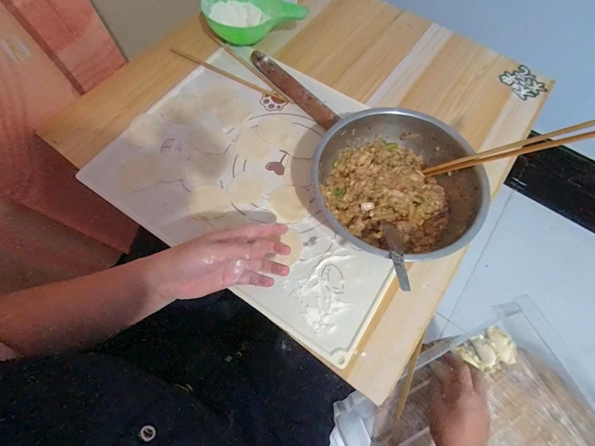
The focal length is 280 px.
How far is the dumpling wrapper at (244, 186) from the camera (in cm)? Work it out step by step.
Endpoints: (227, 189), (266, 189)
Real size ≈ 6.3 cm
Size in pixels = 266 - 227 = 39 px
Depth = focal length · real size / size in pixels = 280 · 6.3 / 39 = 45.2 cm
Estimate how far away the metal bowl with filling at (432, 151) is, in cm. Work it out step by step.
Endpoints: (311, 184), (489, 184)
Real size ≈ 26.1 cm
Size in pixels = 489 - 311 = 178 px
Depth = focal length · real size / size in pixels = 280 · 26.1 / 178 = 41.1 cm
